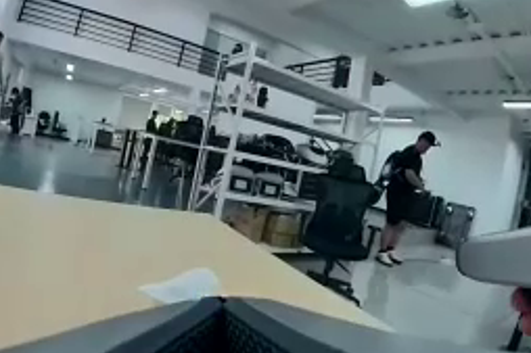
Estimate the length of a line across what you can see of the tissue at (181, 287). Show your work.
True size ~ 8.8 cm
Opposite edges: (147, 296), (216, 279)
Size in pixels = sqrt((216 - 147)**2 + (296 - 279)**2) = 71 px
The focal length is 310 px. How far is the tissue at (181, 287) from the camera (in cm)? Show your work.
Distance from the camera = focal length * true size / size in pixels = 310 * 8.8 / 71 = 38.4 cm
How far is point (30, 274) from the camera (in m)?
0.448
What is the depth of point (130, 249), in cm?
68.3
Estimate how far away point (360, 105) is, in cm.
329.9
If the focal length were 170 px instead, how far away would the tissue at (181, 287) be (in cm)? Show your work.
Distance from the camera = focal length * true size / size in pixels = 170 * 8.8 / 71 = 21.1 cm
